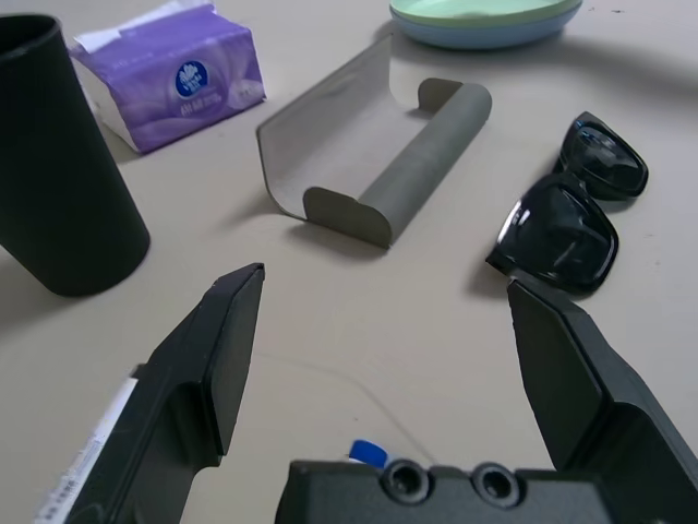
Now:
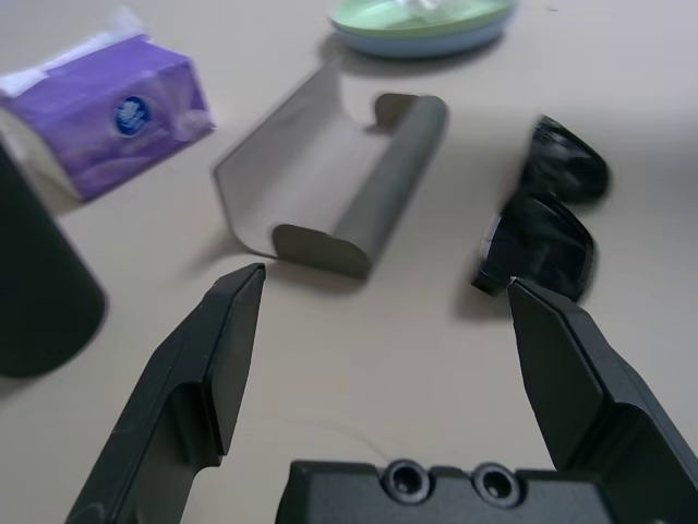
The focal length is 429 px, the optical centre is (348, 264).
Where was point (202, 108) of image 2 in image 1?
[255, 79]
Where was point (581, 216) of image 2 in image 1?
[609, 211]
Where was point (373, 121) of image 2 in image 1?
[416, 104]
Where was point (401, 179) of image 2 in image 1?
[434, 158]
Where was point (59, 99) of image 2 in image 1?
[128, 57]
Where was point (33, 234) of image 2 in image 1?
[94, 168]
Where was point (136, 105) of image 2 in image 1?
[195, 69]
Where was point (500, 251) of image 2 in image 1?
[520, 235]
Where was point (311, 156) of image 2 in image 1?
[352, 132]
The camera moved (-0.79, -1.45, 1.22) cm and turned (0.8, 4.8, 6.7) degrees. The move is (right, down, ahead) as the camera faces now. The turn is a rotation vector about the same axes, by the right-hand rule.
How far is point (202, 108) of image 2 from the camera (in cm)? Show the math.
In image 1: (255, 79)
Lens distortion: small
Corrected for the turn = (255, 79) rotated by (-0.8, -4.8, -6.7) degrees = (196, 96)
Parallax in y = 96 - 108 = -12 px
Pixels from centre = 96 - 264 = -168 px
Depth = (focal length * move down - pixels from centre * move ahead) / parallax = (429 * (-1.45) - (-168) * 1.22) / (-12) = (-622.05 - (-204.96)) / (-12) = -417.09 / (-12) = 34.8 cm
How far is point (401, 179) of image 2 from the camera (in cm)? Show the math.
In image 1: (434, 158)
Lens distortion: small
Corrected for the turn = (434, 158) rotated by (-0.8, -4.8, -6.7) degrees = (385, 158)
Parallax in y = 158 - 179 = -21 px
Pixels from centre = 158 - 264 = -106 px
Depth = (focal length * move down - pixels from centre * move ahead) / parallax = (429 * (-1.45) - (-106) * 1.22) / (-21) = (-622.05 - (-129.32)) / (-21) = -492.73 / (-21) = 23.5 cm
